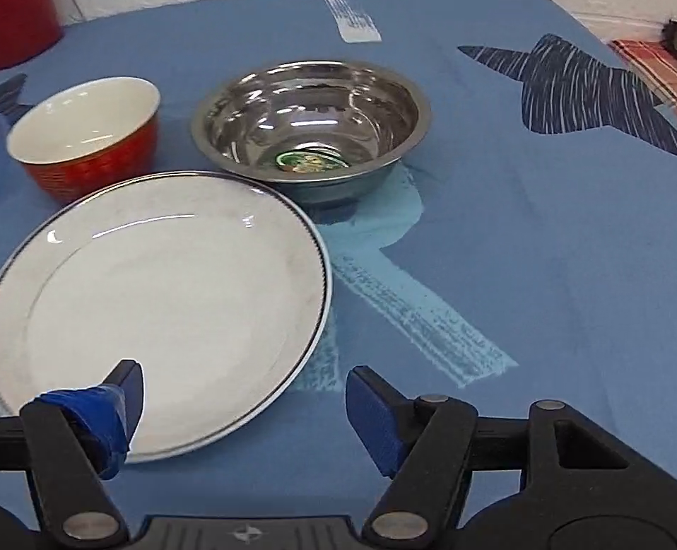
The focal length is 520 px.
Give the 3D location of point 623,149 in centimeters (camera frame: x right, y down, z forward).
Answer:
(22.5, -9.1, 35.8)

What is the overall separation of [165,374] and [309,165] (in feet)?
0.56

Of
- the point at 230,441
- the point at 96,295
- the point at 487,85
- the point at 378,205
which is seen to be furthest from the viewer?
the point at 487,85

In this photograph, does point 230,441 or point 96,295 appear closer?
point 230,441

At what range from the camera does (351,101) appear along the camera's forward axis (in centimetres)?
34.2

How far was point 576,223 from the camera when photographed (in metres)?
0.30

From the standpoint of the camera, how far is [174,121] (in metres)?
0.40

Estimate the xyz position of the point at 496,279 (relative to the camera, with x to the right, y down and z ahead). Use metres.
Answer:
(0.086, 0.003, 0.277)

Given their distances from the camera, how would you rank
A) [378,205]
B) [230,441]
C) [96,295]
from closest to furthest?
[230,441] → [96,295] → [378,205]

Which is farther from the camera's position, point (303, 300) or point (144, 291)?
point (144, 291)

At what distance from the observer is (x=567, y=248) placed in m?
0.29

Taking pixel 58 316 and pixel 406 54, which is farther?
pixel 406 54

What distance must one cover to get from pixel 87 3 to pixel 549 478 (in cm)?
76.7

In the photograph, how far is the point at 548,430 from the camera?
0.09m

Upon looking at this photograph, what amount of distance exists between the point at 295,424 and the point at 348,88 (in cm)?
22.7

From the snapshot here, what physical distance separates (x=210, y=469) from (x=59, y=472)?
0.510 feet

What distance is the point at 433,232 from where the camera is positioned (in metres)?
0.30

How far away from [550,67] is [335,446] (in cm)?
41.1

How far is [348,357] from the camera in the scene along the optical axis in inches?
9.72

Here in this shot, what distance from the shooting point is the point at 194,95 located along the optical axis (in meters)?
0.42

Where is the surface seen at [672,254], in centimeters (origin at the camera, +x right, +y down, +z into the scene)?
(21.3, -0.9, 28.5)

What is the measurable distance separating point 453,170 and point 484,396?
0.17 metres

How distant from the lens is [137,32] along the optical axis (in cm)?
55.4
